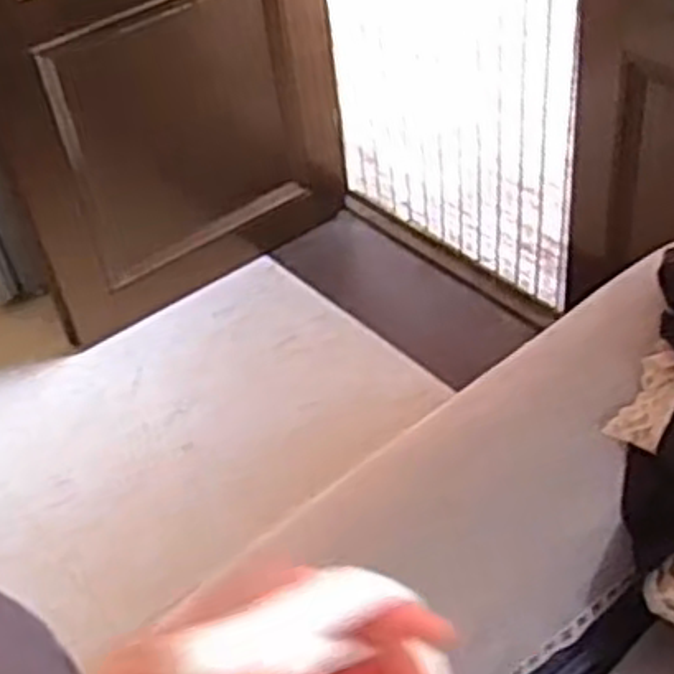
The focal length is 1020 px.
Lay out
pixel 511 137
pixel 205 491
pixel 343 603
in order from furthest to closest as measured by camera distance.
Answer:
pixel 511 137 > pixel 205 491 > pixel 343 603

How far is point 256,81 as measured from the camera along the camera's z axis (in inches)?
92.11

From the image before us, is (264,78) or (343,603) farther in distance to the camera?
(264,78)

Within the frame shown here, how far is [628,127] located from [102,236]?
108.9 cm

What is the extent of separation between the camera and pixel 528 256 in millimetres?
2227

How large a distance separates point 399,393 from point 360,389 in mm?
80

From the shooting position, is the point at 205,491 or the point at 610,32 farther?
the point at 205,491

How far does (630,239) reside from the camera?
1904mm

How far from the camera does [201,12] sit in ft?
7.380

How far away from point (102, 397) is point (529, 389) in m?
1.357

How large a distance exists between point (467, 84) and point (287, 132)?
0.480 meters

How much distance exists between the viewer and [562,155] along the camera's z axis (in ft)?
6.645

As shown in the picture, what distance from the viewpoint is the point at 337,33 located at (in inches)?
92.47

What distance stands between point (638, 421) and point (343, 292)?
5.075 ft

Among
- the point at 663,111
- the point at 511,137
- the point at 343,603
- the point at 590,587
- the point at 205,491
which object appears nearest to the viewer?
the point at 343,603

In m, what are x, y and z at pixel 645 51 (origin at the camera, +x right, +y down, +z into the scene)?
(0.489, -0.452, 1.609)

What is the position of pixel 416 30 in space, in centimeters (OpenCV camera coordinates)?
(17.1, -66.0, 220.3)

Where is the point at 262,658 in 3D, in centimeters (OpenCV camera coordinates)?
(-1.8, 7.8, 24.5)

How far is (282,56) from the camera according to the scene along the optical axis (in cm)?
228.4

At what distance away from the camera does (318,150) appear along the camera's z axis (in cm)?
248.3

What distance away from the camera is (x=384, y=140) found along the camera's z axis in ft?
8.041

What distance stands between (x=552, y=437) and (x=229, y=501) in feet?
3.084

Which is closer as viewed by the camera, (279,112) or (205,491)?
(205,491)
